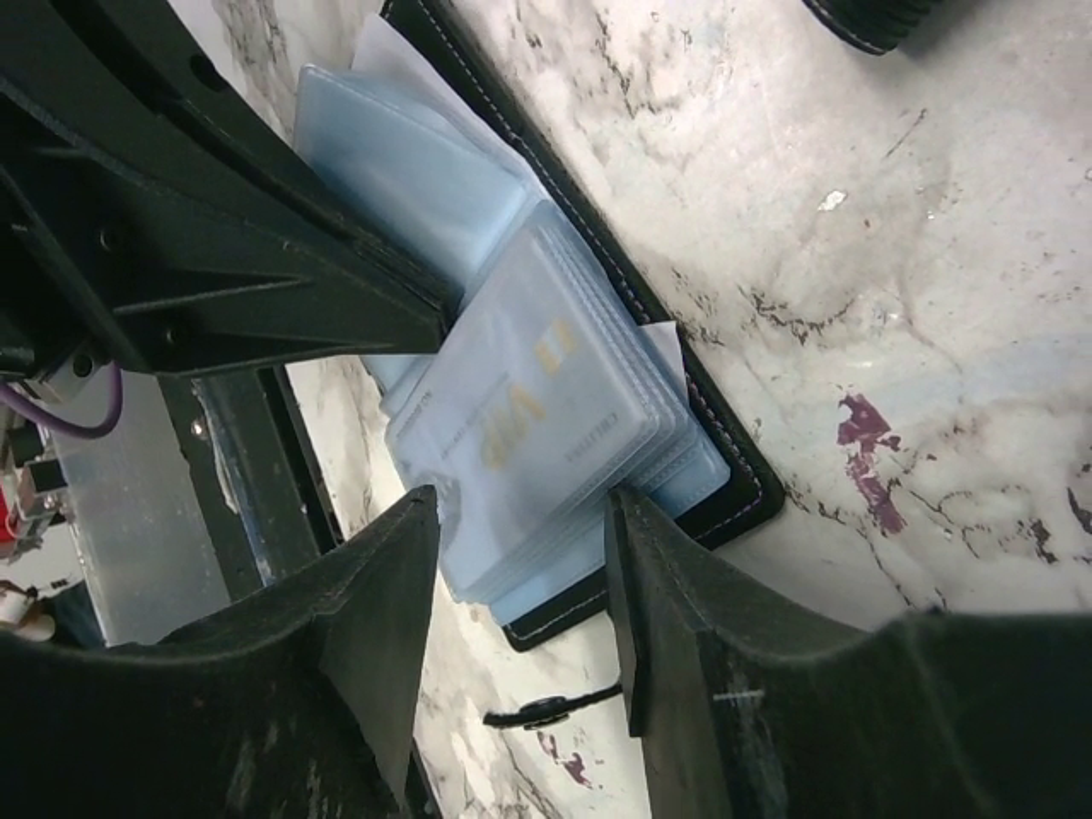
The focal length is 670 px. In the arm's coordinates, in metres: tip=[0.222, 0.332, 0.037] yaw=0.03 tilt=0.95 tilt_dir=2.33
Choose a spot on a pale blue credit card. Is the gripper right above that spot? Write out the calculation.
Pale blue credit card: pixel (538, 401)
Spot straight below the gripper: (547, 493)
Offset right in the image ≈ -0.001 m
Offset up in the image ≈ 0.021 m
Image right, in the arm's axes = (cos(yaw), sin(yaw)) = (cos(0.03), sin(0.03)) = (1.000, 0.030)
Image up, in the arm's axes = (-sin(yaw), cos(yaw)) = (-0.030, 1.000)
Move = offset right × image right + offset up × image up = -0.001 × (1.000, 0.030) + 0.021 × (-0.030, 1.000) = (-0.002, 0.021) m
New position = tip + move = (0.222, 0.332) + (-0.002, 0.021) = (0.220, 0.353) m
Distance to move = √((-0.002)² + 0.021²) = 0.021 m
Lined up (within 0.02 m)? 0.021 ≥ 0.02, so no
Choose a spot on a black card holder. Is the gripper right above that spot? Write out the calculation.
Black card holder: pixel (726, 495)
Spot straight below the gripper: (547, 493)
Offset right in the image ≈ 0.038 m
Offset up in the image ≈ 0.005 m
Image right, in the arm's axes = (cos(yaw), sin(yaw)) = (cos(0.03), sin(0.03)) = (1.000, 0.030)
Image up, in the arm's axes = (-sin(yaw), cos(yaw)) = (-0.030, 1.000)
Move = offset right × image right + offset up × image up = 0.038 × (1.000, 0.030) + 0.005 × (-0.030, 1.000) = (0.038, 0.006) m
New position = tip + move = (0.222, 0.332) + (0.038, 0.006) = (0.260, 0.338) m
Distance to move = √(0.038² + 0.006²) = 0.038 m
Lined up (within 0.02 m)? 0.038 ≥ 0.02, so no
